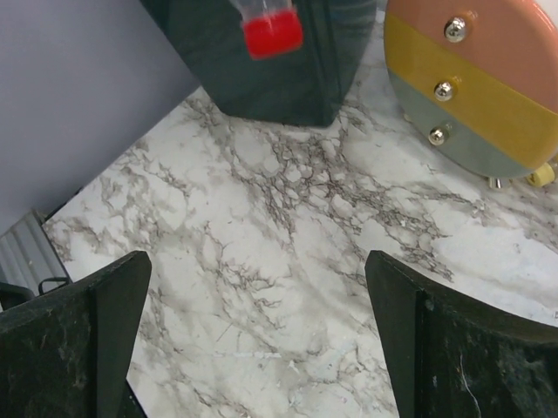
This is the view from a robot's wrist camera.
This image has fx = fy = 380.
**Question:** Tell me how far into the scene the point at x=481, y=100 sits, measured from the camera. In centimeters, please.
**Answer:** 37.1 centimeters.

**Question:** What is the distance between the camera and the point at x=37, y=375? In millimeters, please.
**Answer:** 76 millimeters.

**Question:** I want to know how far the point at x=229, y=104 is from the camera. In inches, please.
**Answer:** 24.2 inches.

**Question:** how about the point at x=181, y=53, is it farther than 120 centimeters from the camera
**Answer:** No.

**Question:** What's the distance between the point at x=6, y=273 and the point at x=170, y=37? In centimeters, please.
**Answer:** 48.3 centimeters.

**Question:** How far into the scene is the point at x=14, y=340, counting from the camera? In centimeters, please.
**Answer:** 6.9 centimeters.

